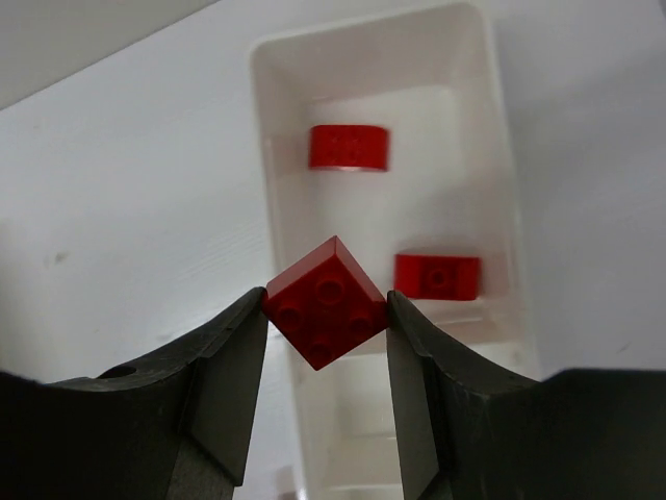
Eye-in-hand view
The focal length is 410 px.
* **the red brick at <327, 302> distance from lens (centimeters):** 12.9
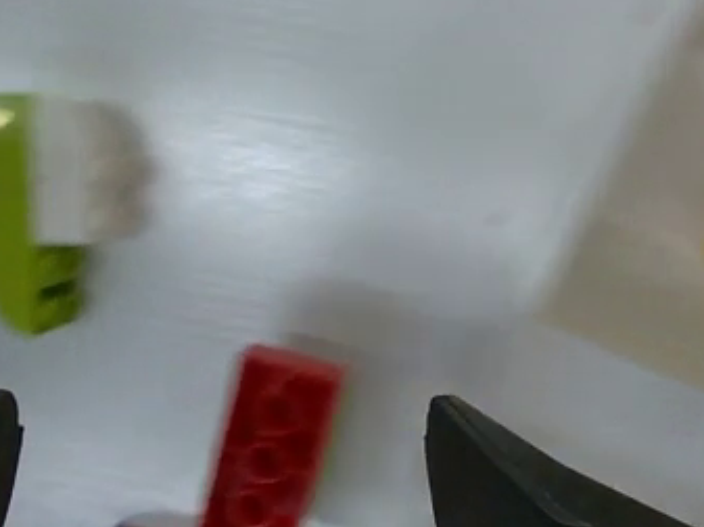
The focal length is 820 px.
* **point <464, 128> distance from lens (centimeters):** 27.0
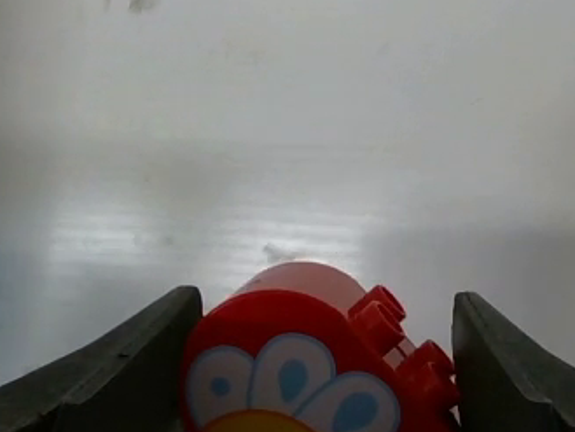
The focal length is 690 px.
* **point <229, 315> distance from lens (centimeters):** 12.5
